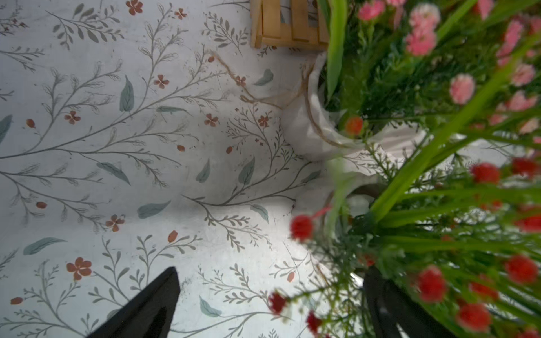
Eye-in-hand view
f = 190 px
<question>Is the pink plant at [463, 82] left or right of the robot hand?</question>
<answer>right</answer>
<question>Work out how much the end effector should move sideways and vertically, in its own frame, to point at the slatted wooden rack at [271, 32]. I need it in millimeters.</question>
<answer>1 millimeter right, 119 millimeters up</answer>
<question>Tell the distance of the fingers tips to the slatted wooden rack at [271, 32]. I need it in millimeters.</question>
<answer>218 millimeters</answer>
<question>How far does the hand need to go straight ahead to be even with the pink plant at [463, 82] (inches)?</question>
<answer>0.7 inches</answer>
